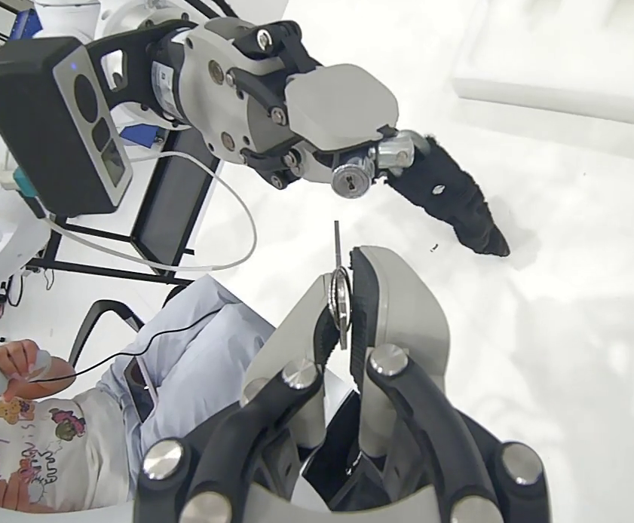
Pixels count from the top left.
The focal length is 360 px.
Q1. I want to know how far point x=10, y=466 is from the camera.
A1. Point x=10, y=466 sits about 0.614 m away.

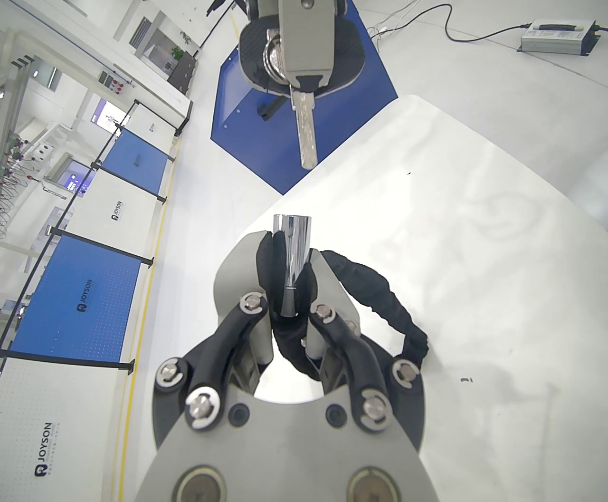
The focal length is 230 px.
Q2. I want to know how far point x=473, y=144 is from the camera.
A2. Point x=473, y=144 sits about 0.339 m away.

